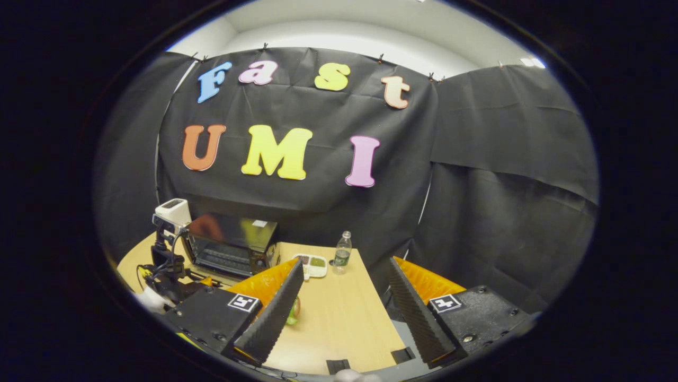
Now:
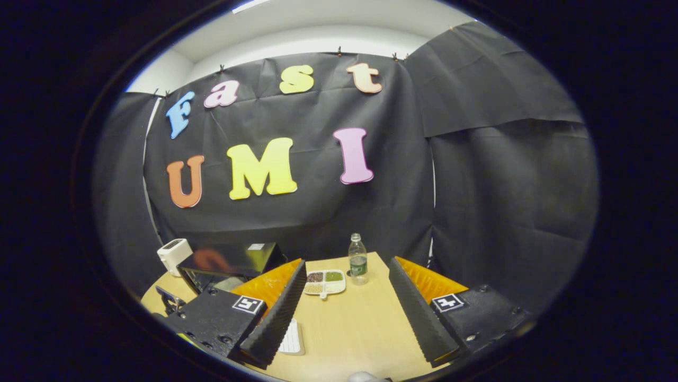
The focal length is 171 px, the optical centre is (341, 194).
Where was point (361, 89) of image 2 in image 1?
[388, 102]
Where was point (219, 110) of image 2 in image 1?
[252, 87]
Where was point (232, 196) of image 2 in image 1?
[243, 170]
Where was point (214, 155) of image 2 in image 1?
[236, 128]
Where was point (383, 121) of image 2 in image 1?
[398, 137]
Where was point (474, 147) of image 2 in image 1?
[469, 184]
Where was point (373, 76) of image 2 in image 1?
[403, 92]
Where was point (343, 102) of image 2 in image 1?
[368, 110]
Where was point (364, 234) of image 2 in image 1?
[352, 232]
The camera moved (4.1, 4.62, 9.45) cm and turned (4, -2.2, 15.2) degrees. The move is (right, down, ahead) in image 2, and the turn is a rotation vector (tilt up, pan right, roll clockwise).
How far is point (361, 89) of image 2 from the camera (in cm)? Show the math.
Same point in image 1: (388, 102)
Lens distortion: too large to triangulate
Depth by eye ≈ 74.5 cm
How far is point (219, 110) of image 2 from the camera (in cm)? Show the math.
Same point in image 1: (252, 87)
Lens distortion: too large to triangulate
Depth by eye ≈ 65.0 cm
